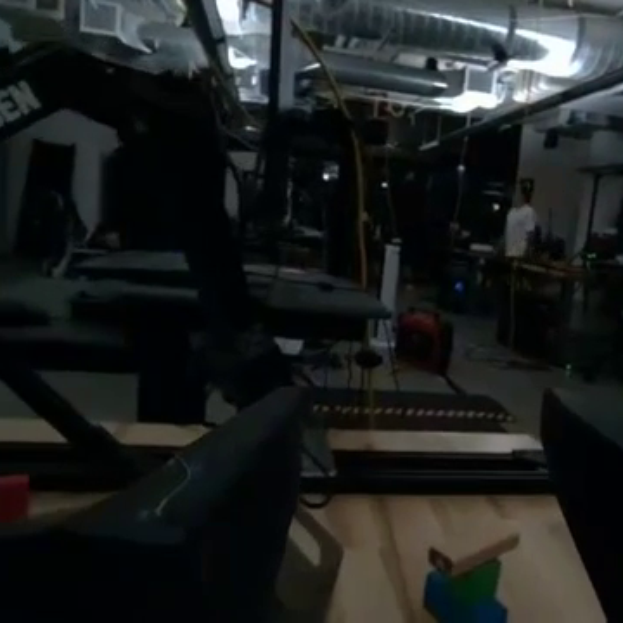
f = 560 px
What left-right shift would put the TCP in line with the green block located at column 475, row 587?
=> 6.3 centimetres right
by how far is the green block located at column 475, row 587 above or below the gripper axis in the wrist cam image
=> 27.4 centimetres down
i need the depth for the green block located at column 475, row 587
=> 40.6 centimetres
